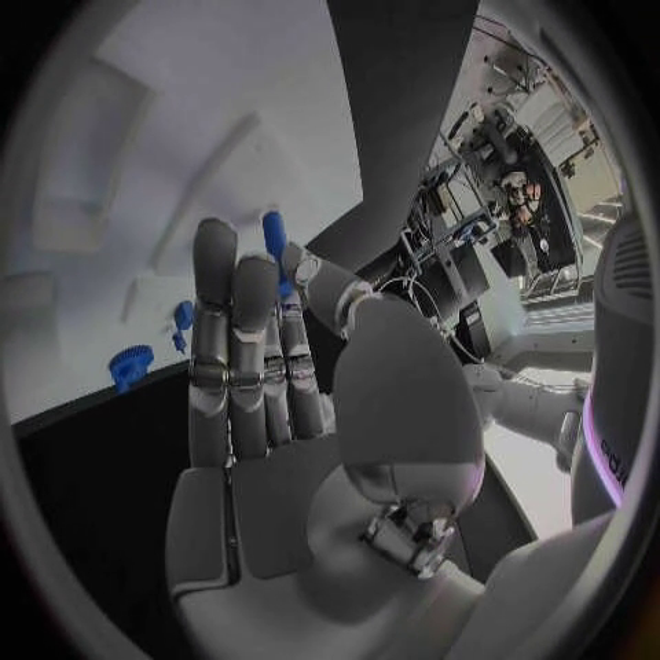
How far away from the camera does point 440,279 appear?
1.021m

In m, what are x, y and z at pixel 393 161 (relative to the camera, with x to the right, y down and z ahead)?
(0.077, -0.150, 0.165)

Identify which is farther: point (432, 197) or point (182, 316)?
point (432, 197)

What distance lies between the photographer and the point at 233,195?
99 mm

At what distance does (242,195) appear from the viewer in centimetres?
10.5

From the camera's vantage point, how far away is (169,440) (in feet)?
1.536

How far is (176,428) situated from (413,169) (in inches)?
34.10

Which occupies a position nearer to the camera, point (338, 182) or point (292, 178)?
point (292, 178)

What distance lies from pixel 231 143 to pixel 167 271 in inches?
3.74

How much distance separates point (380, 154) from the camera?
0.481 ft

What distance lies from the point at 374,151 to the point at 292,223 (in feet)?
0.322

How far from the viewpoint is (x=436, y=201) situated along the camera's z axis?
0.962m

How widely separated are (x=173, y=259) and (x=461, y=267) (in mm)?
1341

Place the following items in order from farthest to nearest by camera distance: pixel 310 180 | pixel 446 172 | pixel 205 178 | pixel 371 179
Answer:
1. pixel 446 172
2. pixel 371 179
3. pixel 310 180
4. pixel 205 178

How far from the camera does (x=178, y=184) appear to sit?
2.68 inches

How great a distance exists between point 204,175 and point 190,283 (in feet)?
0.322

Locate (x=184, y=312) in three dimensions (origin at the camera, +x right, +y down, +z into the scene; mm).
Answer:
(-136, -13, 149)

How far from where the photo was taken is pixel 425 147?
159mm

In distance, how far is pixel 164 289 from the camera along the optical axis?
0.122m

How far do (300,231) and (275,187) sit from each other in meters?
0.076

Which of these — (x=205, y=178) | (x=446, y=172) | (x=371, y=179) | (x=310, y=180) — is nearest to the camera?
(x=205, y=178)

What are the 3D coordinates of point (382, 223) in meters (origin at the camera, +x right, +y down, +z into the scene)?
(0.112, -0.163, 0.323)

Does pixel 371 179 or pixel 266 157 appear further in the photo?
pixel 371 179
